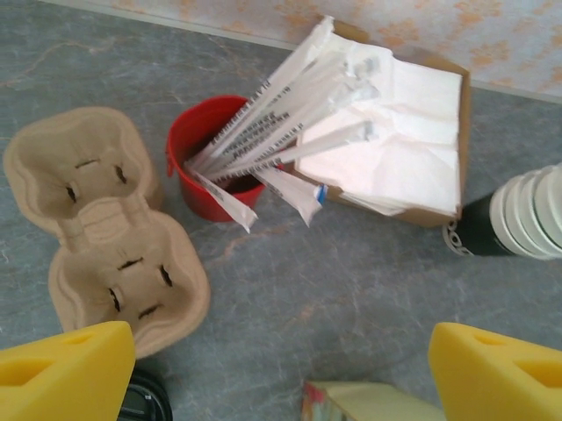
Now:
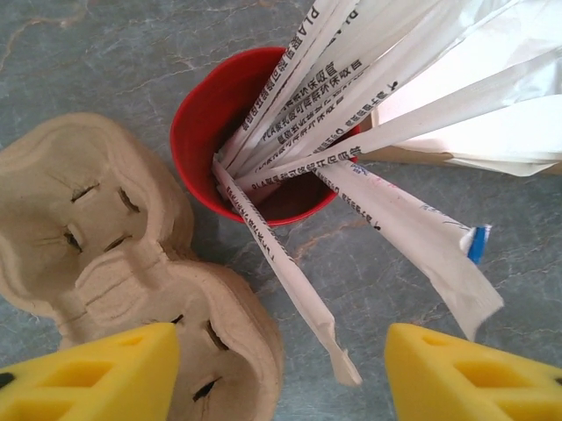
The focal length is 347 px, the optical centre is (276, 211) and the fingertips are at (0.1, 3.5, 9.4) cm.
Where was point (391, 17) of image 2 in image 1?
[306, 94]
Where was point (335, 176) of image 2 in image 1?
[264, 174]
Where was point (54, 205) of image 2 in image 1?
[62, 167]
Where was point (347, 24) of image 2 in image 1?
[284, 93]
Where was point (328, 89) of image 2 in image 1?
[269, 127]
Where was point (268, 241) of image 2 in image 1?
[221, 192]
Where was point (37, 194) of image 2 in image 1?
[54, 155]
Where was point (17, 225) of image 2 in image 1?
[37, 170]
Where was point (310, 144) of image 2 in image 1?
[253, 156]
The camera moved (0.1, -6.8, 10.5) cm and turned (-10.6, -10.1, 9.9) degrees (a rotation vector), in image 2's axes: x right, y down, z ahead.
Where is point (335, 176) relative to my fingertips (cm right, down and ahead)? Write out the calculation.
Match in image 1: (264, 174)
Lens distortion: small
Without the rotation = (264, 174) rotated by (10.6, 10.1, -9.9) degrees = (314, 104)
Parallax in y = 104 - 176 = -72 px
Pixels from centre = 104 - 211 = -107 px
Depth = (focal length · move down - pixels from centre · move ahead) / parallax = (347 · (-6.8) - (-107) · 10.5) / (-72) = (-2359.6 - (-1123.5)) / (-72) = -1236.1 / (-72) = 17.2 cm
Right of the camera = (x - centre x) · depth / focal length = (335 - 276) · 17.2 / 347 = 2.9 cm
Down from the camera = (y - centre y) · depth / focal length = (176 - 211) · 17.2 / 347 = -1.7 cm
Offset = (right, down, depth) - fingertips = (2.9, -1.7, 17.2) - (0.1, 3.5, 9.4) = (2.8, -5.2, 7.8) cm
Would the fingertips close on that exact spot? no
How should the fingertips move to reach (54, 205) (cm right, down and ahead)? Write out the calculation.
Match in image 1: (62, 167)
Lens distortion: small
Without the rotation = (62, 167) rotated by (10.6, 10.1, -9.9) degrees = (125, 138)
Parallax in x = 125 - 54 = 71 px
Pixels from centre = 125 - 276 = -151 px
Depth = (focal length · move right - pixels from centre · move ahead) / parallax = (347 · 0.1 - (-151) · 10.5) / 71 = (34.7 - (-1585.5)) / 71 = 1620.2 / 71 = 22.8 cm
Right of the camera ≈ -14.8 cm
Down from the camera ≈ -0.4 cm
Offset = (right, down, depth) - fingertips = (-14.8, -0.4, 22.8) - (0.1, 3.5, 9.4) = (-14.9, -3.9, 13.4) cm
Would the fingertips close on that exact spot? no
